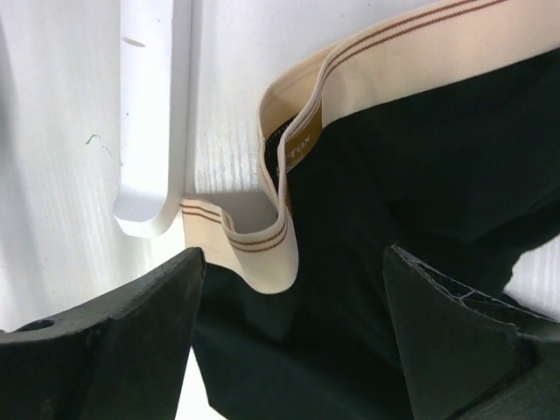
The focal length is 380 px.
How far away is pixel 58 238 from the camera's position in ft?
0.82

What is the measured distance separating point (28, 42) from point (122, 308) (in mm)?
215

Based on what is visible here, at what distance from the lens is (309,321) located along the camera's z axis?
0.19 m

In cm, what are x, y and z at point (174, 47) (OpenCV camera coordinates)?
(-5.2, -8.0, 18.8)

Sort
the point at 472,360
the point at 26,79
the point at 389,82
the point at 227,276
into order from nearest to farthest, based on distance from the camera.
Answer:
1. the point at 472,360
2. the point at 389,82
3. the point at 227,276
4. the point at 26,79

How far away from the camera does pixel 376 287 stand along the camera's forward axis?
18.1cm

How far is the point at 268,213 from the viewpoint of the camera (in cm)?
21.2

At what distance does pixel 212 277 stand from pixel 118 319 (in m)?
0.13

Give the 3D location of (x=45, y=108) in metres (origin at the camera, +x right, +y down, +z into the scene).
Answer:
(-0.141, -0.061, 0.233)

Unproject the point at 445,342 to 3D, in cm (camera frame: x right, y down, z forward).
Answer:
(3.8, 3.1, 8.5)

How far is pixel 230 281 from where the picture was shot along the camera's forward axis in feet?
0.65

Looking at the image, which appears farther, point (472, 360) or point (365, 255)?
point (365, 255)

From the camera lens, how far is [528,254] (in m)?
0.18

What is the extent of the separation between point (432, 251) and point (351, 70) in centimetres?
9.3

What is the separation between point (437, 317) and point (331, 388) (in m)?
0.11

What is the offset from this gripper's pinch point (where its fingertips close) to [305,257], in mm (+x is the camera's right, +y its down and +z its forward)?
(9, 7, 42)

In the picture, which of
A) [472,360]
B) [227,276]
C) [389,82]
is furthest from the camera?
[227,276]

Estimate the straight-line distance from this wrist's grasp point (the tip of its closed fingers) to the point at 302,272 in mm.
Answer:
44

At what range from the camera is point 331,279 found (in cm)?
18.8

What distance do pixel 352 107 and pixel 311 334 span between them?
11.3 centimetres

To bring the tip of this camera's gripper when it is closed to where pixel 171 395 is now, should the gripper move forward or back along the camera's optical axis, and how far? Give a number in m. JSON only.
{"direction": "back", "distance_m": 0.039}

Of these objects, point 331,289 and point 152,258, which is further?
point 152,258

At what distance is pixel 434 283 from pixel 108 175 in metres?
0.20

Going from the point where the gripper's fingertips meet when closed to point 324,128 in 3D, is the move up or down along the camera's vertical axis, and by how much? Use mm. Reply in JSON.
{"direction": "up", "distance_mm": 58}

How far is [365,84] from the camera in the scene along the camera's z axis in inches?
7.14

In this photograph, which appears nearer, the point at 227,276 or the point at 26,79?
the point at 227,276

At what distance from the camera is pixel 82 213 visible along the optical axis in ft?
0.79
